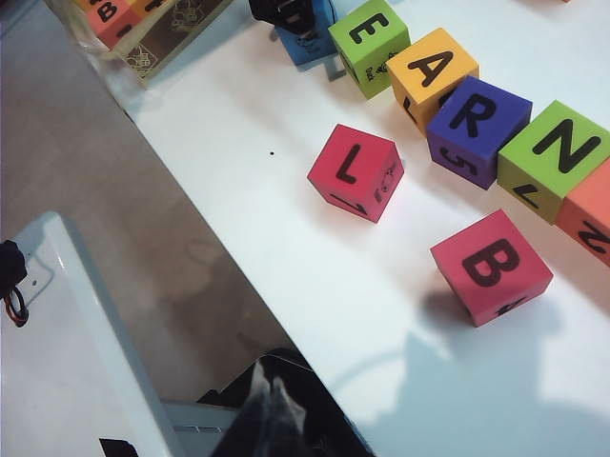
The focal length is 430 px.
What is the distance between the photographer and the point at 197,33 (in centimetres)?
50.9

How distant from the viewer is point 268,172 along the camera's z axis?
41.0cm

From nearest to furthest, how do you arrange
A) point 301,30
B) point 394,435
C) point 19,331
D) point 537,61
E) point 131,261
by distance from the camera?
point 394,435 < point 537,61 < point 301,30 < point 19,331 < point 131,261

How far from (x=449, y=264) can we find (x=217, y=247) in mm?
1135

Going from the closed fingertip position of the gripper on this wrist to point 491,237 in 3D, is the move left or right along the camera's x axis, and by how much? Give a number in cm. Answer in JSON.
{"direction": "right", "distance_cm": 12.1}

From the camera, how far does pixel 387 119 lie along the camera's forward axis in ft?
1.256

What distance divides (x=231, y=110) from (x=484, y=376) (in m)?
0.339

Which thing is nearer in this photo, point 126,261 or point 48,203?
point 126,261

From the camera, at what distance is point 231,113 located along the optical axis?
45.1cm

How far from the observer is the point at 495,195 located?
1.077 feet

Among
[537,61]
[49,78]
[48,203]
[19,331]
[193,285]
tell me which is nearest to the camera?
[537,61]

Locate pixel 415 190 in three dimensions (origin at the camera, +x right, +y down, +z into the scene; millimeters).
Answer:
(85, -29, 352)

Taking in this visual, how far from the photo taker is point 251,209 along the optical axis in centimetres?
40.3

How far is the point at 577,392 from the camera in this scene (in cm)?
27.0

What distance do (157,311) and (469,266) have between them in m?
1.248

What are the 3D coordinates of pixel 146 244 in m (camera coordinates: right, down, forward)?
(-0.551, 0.058, 1.459)

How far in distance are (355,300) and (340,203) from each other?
0.079 m

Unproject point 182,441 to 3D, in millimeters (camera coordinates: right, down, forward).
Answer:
(-168, 281, 570)

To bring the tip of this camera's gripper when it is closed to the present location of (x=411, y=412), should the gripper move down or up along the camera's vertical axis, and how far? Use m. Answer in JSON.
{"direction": "down", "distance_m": 0.091}

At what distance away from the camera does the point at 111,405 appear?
414 mm

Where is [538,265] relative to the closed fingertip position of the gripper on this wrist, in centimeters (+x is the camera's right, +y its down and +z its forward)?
(14.3, -1.5, 16.0)

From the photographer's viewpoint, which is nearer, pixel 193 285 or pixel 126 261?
pixel 193 285

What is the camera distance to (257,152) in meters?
0.422

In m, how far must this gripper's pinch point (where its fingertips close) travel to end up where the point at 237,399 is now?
0.964

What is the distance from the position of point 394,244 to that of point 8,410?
442mm

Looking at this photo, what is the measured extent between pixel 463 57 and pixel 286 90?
7.07 inches

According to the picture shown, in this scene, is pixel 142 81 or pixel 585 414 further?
pixel 142 81
